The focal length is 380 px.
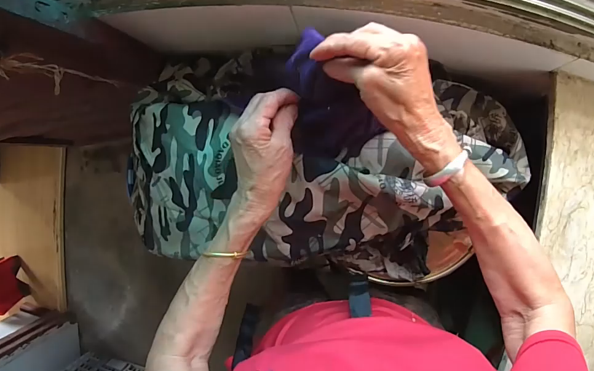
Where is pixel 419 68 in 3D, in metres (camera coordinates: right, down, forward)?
(0.098, -0.094, 0.284)

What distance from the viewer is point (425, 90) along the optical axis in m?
0.288

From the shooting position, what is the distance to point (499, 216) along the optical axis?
28.8 centimetres

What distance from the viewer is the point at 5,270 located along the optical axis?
130.1 cm

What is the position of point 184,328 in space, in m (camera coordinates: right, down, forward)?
(-0.116, 0.148, 0.363)

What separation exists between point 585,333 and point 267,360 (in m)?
0.457

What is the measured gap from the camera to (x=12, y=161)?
139.6 centimetres

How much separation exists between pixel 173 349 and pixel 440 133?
32.8 centimetres

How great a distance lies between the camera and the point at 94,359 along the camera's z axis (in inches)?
54.46

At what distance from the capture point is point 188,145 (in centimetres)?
49.1

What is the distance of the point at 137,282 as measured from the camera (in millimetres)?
1409

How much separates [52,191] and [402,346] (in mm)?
1607

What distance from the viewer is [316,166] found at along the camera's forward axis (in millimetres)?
428

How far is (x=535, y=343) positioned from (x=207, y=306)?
31.8 cm

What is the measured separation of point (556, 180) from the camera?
39.7cm

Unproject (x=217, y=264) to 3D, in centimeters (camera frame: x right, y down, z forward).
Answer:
(-8.2, 8.1, 38.0)

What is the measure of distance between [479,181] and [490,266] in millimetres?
80
